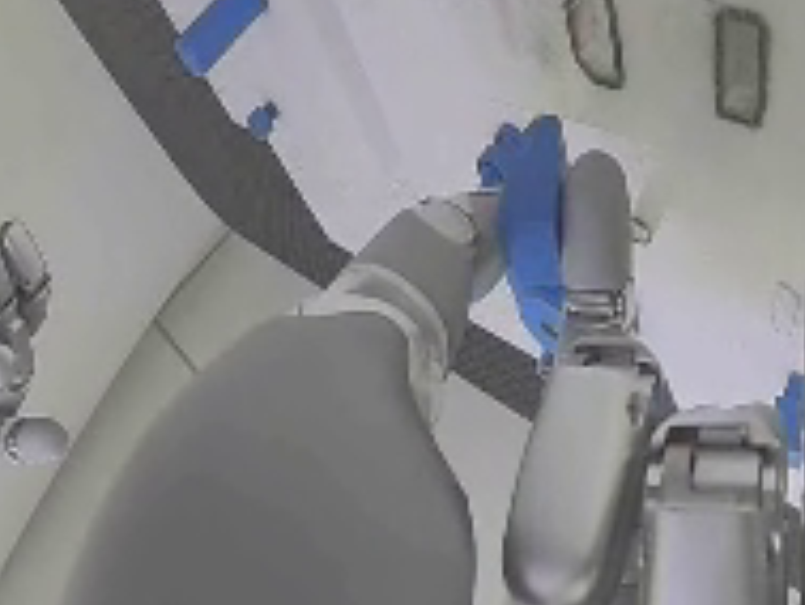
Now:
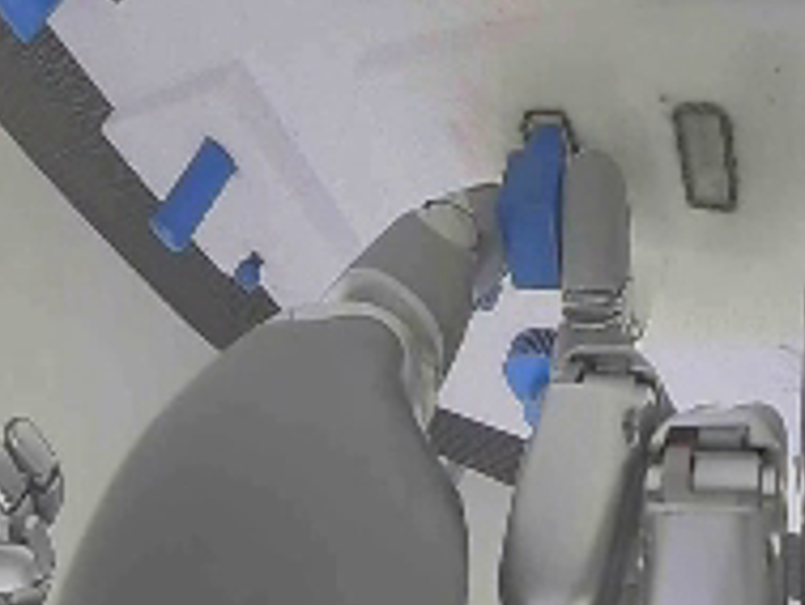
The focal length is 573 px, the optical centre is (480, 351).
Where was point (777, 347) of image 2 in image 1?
[787, 291]
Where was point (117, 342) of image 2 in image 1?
[111, 188]
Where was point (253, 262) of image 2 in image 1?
[268, 111]
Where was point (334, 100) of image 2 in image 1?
out of view
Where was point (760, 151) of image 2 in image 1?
[792, 71]
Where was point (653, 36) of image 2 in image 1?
out of view
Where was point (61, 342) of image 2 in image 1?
[56, 178]
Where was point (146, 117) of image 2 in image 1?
out of view
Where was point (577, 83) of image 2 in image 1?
out of view
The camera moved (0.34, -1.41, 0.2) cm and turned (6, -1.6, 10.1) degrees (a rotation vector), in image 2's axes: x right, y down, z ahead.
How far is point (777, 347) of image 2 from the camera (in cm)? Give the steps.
Match in image 1: (787, 291)
Lens distortion: too large to triangulate
Depth by eye: about 15.3 cm
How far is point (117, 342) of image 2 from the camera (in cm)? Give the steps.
Match in image 1: (111, 188)
Lens distortion: too large to triangulate
Depth by eye: about 125.5 cm
